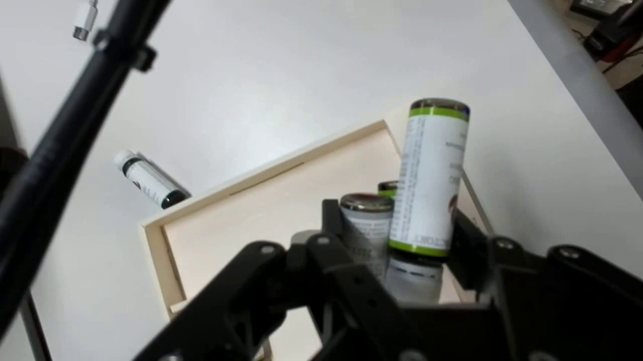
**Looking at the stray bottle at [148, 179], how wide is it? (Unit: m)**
0.024 metres

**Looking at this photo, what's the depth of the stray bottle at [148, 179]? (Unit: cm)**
36.7 centimetres

